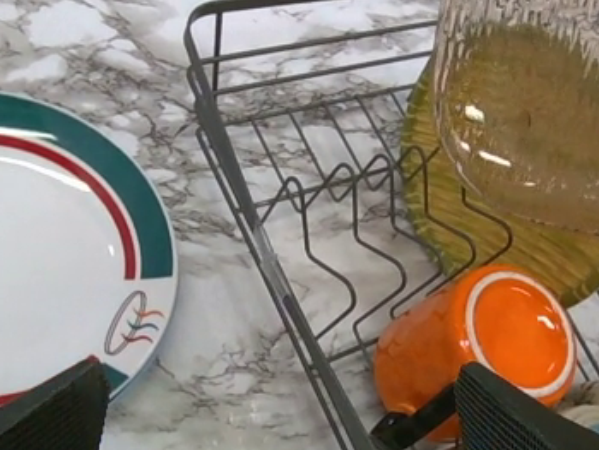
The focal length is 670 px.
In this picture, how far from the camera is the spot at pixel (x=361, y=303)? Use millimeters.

452 millimetres

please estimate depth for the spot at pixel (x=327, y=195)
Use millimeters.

483 millimetres

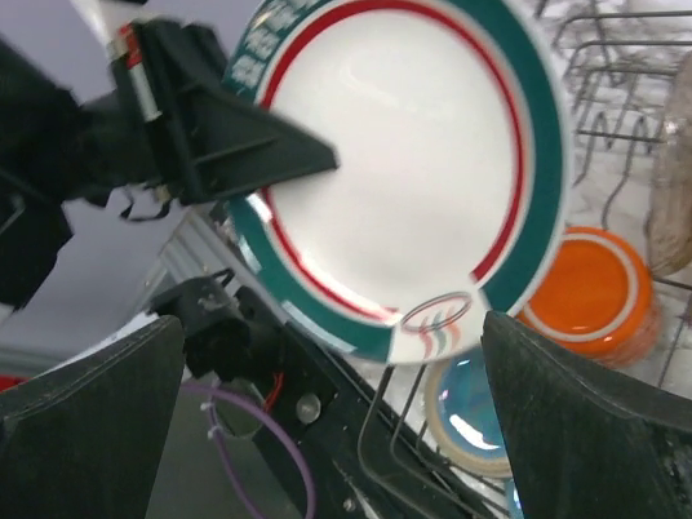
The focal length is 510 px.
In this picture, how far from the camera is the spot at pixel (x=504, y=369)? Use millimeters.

125 millimetres

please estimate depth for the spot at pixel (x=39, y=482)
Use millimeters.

80 millimetres

